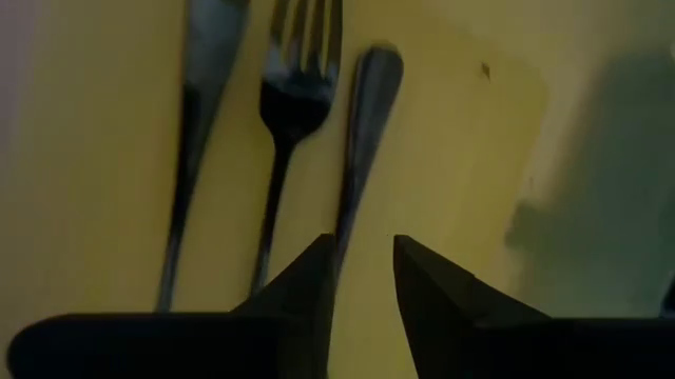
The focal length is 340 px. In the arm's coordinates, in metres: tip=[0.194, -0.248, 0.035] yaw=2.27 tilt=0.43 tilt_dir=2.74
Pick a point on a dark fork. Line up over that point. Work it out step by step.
Dark fork: at (299, 84)
Spot straight below the gripper: (325, 221)
Error right in the picture ≈ -0.013 m
Error up in the picture ≈ 0.056 m
Picture right, in the arm's axes = (cos(yaw), sin(yaw)) = (cos(2.27), sin(2.27)) = (-0.644, 0.765)
Picture up, in the arm's axes = (-sin(yaw), cos(yaw)) = (-0.765, -0.644)
Move = error right * picture right + error up * picture up = -0.013 * (-0.644, 0.765) + 0.056 * (-0.765, -0.644) = (-0.034, -0.046) m
New position = tip + move = (0.194, -0.248) + (-0.034, -0.046) = (0.160, -0.294) m
Distance to move = sqrt((-0.034)^2 + (-0.046)^2) = 0.057 m
Lined up before moving (within 0.02 m)? 0.057 >= 0.02, so no
